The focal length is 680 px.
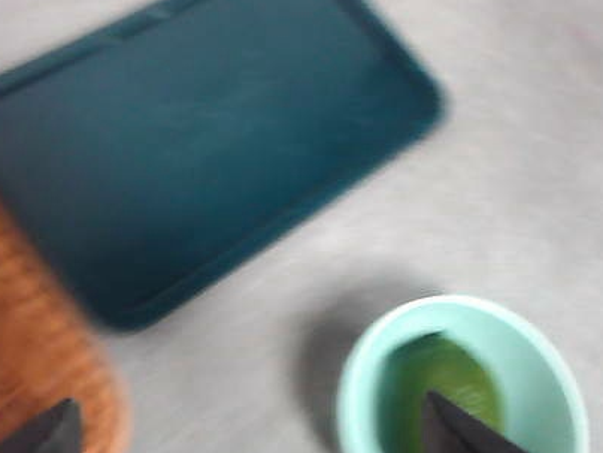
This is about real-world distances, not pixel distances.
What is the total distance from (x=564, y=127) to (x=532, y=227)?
8.3 centimetres

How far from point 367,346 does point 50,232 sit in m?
0.178

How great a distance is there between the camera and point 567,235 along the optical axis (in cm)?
44.6

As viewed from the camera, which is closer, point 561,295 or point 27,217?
point 27,217

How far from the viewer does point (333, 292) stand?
389 mm

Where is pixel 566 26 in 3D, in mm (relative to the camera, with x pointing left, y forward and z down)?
(-190, 511, -144)

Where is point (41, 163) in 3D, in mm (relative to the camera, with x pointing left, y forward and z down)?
(144, 368, -35)

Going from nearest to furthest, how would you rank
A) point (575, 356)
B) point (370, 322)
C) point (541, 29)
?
point (370, 322)
point (575, 356)
point (541, 29)

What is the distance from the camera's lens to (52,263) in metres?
0.349

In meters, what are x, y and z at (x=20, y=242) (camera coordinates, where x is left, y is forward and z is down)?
(0.148, 0.349, 0.009)

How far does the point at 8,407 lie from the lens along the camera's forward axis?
0.312 m

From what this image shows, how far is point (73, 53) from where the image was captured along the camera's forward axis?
1.303ft

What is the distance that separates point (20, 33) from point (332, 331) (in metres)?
0.251

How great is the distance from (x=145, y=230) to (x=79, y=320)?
61 millimetres

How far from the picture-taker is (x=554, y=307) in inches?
16.69

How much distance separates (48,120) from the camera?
14.88 inches

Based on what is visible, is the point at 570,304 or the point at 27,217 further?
the point at 570,304

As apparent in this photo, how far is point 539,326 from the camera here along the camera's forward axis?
1.366ft

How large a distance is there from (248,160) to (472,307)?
15.2cm

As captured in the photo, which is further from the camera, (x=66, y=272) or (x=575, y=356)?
(x=575, y=356)

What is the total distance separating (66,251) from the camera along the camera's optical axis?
0.353m

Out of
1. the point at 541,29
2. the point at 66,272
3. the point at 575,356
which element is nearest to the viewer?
the point at 66,272

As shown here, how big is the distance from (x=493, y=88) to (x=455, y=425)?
15.73 inches
